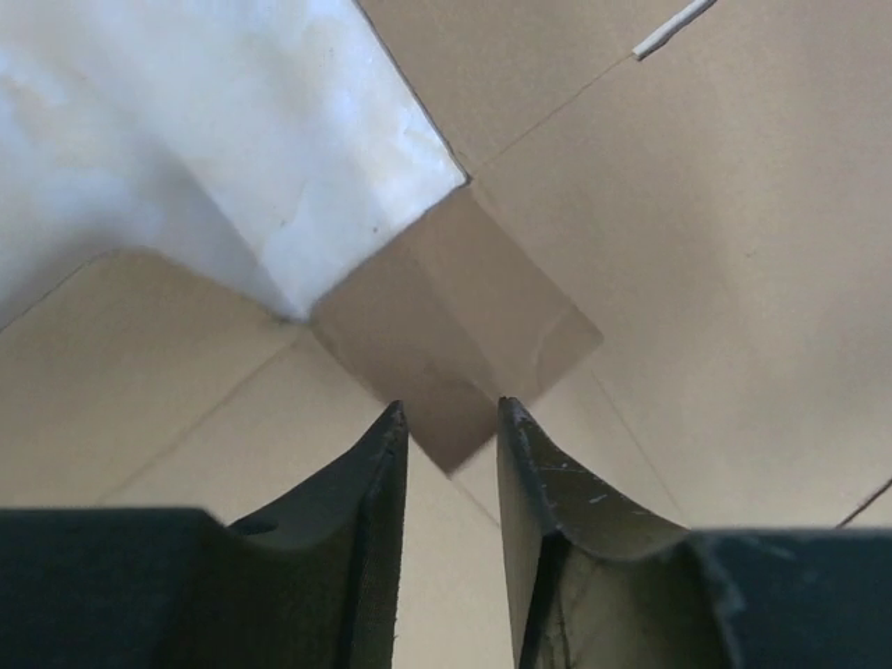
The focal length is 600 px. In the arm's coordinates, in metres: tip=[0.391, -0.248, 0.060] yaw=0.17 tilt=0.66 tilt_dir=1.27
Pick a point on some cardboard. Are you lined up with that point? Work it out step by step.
Cardboard: pixel (448, 324)
Spot straight below the gripper: (415, 365)
Error right in the image: about 0.010 m
Error up in the image: about 0.012 m
Image right, in the arm's axes = (cos(yaw), sin(yaw)) = (cos(0.17), sin(0.17)) = (0.986, 0.169)
Image up, in the arm's axes = (-sin(yaw), cos(yaw)) = (-0.169, 0.986)
Move = error right * image right + error up * image up = 0.010 * (0.986, 0.169) + 0.012 * (-0.169, 0.986) = (0.008, 0.014) m
Target = tip + move = (0.391, -0.248) + (0.008, 0.014) = (0.399, -0.234) m
Distance to move = sqrt(0.008^2 + 0.014^2) = 0.016 m
Lined up (within 0.02 m)? 0.016 < 0.02, so yes
